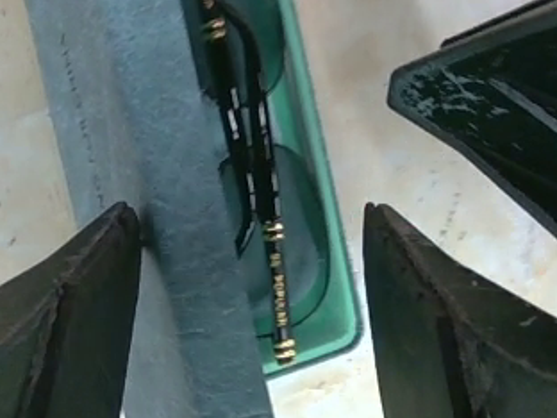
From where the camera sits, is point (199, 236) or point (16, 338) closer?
point (16, 338)

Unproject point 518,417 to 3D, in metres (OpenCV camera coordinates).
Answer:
(0.022, 0.019, 0.066)

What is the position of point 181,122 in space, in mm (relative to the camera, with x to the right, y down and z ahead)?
(-20, -18, 145)

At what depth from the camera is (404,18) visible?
0.25 meters

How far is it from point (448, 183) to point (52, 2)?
0.16 m

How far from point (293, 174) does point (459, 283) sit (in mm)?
123

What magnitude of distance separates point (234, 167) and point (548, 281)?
0.488 ft

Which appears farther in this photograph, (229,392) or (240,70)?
(240,70)

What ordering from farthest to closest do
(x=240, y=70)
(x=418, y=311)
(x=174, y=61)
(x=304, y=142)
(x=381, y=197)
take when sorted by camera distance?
(x=381, y=197) > (x=304, y=142) > (x=240, y=70) > (x=174, y=61) > (x=418, y=311)

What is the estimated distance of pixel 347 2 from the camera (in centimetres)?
24.4

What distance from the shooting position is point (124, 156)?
0.493 feet

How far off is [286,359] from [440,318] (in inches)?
5.20

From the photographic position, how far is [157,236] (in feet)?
0.48

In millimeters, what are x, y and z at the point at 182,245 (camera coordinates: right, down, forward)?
(-20, 7, 147)

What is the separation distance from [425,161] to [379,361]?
0.14 m

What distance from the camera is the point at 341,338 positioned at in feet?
0.77

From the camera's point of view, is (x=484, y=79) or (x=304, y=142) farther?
(x=304, y=142)

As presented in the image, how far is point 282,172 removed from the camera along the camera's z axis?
0.720 ft

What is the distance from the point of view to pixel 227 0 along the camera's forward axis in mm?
200

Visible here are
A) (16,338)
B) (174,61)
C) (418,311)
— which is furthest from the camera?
(174,61)

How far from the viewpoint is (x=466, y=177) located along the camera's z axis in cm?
26.6

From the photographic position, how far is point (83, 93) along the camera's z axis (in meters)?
0.17

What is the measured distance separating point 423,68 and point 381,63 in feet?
0.22
